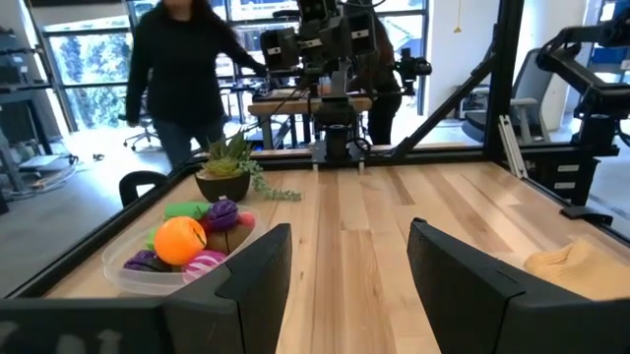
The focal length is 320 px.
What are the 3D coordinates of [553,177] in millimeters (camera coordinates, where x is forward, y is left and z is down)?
(743, -555, -7)

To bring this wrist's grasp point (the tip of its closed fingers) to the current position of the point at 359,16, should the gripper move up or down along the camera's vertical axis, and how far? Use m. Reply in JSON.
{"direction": "up", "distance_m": 0.276}

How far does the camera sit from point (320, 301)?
1.133 ft

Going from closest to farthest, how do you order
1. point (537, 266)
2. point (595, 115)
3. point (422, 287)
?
point (422, 287), point (537, 266), point (595, 115)

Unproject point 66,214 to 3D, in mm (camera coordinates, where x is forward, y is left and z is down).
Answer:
(2641, 2107, 287)

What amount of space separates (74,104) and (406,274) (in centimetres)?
581.4

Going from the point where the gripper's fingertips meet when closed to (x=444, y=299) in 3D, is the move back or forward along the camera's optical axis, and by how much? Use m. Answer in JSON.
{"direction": "back", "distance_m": 0.030}

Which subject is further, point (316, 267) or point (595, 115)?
point (595, 115)

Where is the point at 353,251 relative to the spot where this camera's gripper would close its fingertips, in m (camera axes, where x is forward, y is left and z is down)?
(0.321, -0.038, 0.076)

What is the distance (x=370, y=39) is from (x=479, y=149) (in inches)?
17.18

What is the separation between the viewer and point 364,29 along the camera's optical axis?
1.650ft

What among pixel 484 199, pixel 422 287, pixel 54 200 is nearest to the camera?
pixel 422 287

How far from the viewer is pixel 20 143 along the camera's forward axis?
3425 millimetres

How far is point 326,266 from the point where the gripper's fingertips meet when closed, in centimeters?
30.5

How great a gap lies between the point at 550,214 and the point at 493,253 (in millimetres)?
163

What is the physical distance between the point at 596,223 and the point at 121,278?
63.8 cm

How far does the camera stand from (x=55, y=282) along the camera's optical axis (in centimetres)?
39.6

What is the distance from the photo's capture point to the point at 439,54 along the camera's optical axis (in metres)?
4.687

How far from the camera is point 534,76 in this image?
7.933 ft

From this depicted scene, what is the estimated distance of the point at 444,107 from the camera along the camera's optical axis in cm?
71.1

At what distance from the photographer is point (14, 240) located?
7.548 ft

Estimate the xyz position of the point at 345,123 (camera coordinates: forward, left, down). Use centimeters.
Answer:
(72.6, -6.1, -13.0)

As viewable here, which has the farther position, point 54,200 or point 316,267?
point 54,200

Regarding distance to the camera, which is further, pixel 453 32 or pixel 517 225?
pixel 453 32

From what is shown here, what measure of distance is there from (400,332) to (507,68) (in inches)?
24.60

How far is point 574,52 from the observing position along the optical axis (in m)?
0.819

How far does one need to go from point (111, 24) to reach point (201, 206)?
5373mm
